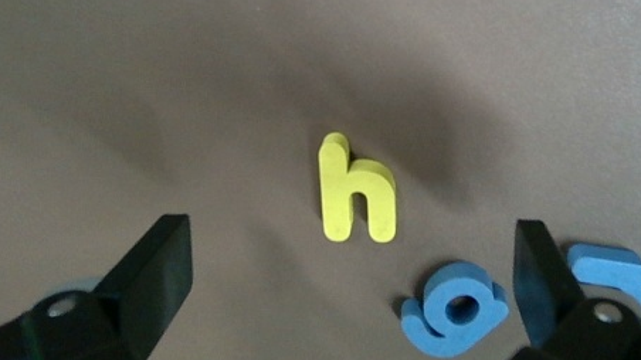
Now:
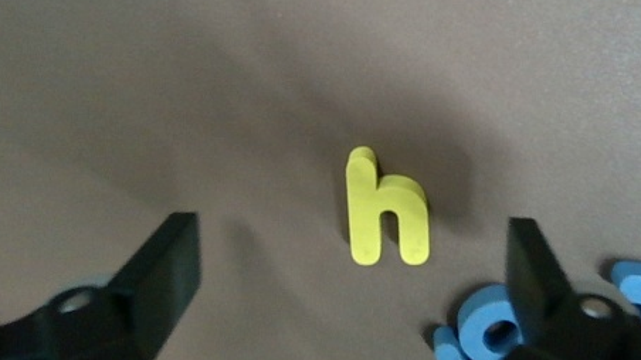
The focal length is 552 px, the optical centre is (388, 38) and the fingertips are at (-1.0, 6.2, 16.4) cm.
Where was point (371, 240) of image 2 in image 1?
[342, 219]
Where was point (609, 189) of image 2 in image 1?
[566, 177]
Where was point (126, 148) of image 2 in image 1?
[119, 131]
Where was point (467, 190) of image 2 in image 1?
[433, 175]
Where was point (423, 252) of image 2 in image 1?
[390, 231]
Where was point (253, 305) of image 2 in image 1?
[233, 277]
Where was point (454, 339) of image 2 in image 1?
[419, 310]
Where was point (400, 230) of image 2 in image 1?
[369, 210]
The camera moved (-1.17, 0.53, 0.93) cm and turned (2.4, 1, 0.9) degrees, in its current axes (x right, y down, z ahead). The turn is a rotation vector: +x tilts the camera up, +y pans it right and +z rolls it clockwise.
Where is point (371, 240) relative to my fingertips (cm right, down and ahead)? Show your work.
Same point in image 1: (342, 219)
Lens distortion: small
With the camera's turn undone = (342, 219) rotated by (-2.4, -1, -0.9) degrees = (335, 246)
Shift in x = 335 − 371 = -36 px
Pixels from centre = 335 − 388 = -53 px
Depth = (focal length × move right − pixels from centre × move ahead) / shift = (552 × (-1.17) − (-53) × 0.93) / (-36) = (-645.84 − (-49.29)) / (-36) = -596.55 / (-36) = 16.6 cm
Right of the camera = (x − centre x) × depth / focal length = (371 − 388) × 16.6 / 552 = -0.5 cm
Down from the camera = (y − centre y) × depth / focal length = (240 − 38) × 16.6 / 552 = 6.1 cm
Offset = (right, down, depth) − fingertips = (-0.5, 6.1, 16.6) − (-1.0, 6.2, 16.4) = (0.5, -0.1, 0.2) cm
Is that point where the fingertips would close? yes
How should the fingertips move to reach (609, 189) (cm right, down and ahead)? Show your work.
Same point in image 1: (566, 177)
Lens distortion: small
With the camera's turn undone = (566, 177) rotated by (-2.4, -1, -0.9) degrees = (560, 198)
Shift in x = 560 − 609 = -49 px
Pixels from centre = 560 − 388 = 172 px
Depth = (focal length × move right − pixels from centre × move ahead) / shift = (552 × (-1.17) − 172 × 0.93) / (-49) = (-645.84 − 159.96) / (-49) = -805.8 / (-49) = 16.4 cm
Right of the camera = (x − centre x) × depth / focal length = (609 − 388) × 16.4 / 552 = 6.6 cm
Down from the camera = (y − centre y) × depth / focal length = (189 − 38) × 16.4 / 552 = 4.5 cm
Offset = (right, down, depth) − fingertips = (6.6, 4.5, 16.4) − (-1.0, 6.2, 16.4) = (7.6, -1.7, 0.0) cm
Is that point where the fingertips would close? no
